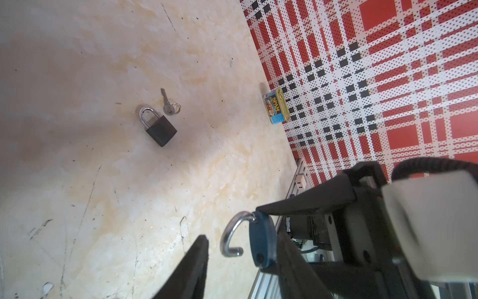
**To slide the loose key seen at (167,102) away from the centre of the photo, which side of it should I push, right or left?**
right

**Which direction, right or left, would you tug the black padlock seen at (160,129) to get it farther from the middle of the image?**
left

